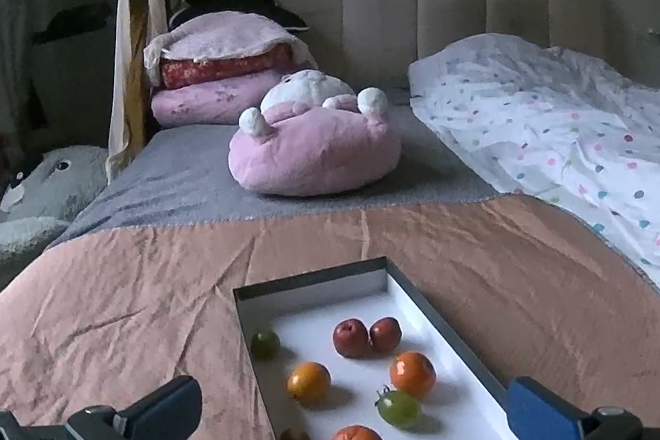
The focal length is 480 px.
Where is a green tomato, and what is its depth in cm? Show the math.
Position in the image: (399, 409)
Edges: (378, 398), (417, 418)
Size in pixels = √((417 − 378)² + (418 − 398)²) = 44 px
True size ≈ 3.6 cm
Depth = focal length × true size / size in pixels = 480 × 3.6 / 44 = 39.3 cm
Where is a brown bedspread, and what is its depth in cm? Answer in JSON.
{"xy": [118, 311], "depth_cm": 51.5}
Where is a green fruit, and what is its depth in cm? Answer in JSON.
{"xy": [265, 343], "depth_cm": 45.0}
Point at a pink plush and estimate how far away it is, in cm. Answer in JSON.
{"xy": [322, 151], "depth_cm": 75.8}
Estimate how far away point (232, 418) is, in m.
0.389
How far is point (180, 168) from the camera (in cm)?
99.2
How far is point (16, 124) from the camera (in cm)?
130.5
